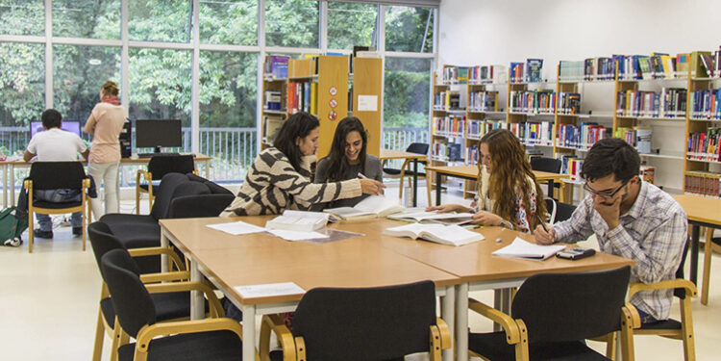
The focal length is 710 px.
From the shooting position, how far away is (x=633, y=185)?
109 inches

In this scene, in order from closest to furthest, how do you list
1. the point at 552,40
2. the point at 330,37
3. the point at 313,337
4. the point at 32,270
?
the point at 313,337 → the point at 32,270 → the point at 552,40 → the point at 330,37

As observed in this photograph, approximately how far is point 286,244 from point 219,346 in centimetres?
65

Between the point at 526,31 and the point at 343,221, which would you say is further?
the point at 526,31

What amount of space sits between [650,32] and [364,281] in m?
6.39

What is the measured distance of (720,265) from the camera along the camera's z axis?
5.98 metres

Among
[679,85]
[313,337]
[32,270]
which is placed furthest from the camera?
[679,85]

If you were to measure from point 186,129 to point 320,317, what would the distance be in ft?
28.2

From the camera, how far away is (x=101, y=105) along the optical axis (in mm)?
7121

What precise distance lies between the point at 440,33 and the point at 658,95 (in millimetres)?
4818

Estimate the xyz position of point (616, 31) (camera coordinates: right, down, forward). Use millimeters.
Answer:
(2915, -1695, 8109)

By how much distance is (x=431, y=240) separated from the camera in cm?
317

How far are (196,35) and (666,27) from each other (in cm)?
608

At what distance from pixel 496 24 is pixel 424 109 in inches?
82.6

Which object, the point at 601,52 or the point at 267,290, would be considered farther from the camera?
the point at 601,52

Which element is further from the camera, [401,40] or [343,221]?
[401,40]

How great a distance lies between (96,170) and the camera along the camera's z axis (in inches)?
282

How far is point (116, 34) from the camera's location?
968 centimetres

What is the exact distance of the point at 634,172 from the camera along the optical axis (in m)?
2.68

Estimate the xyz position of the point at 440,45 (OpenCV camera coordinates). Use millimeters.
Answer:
(1284, -2152, 11398)

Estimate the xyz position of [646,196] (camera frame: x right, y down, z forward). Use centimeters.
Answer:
(112, 6, 280)

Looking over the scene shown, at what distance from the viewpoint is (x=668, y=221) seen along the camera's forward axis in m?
2.74

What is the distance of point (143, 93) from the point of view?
999 cm
